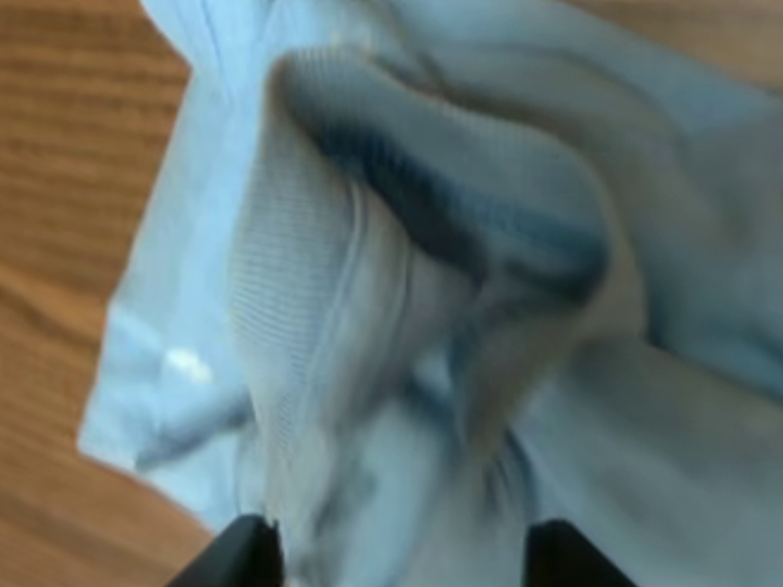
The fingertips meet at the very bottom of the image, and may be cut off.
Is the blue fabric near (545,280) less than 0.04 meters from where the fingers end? no
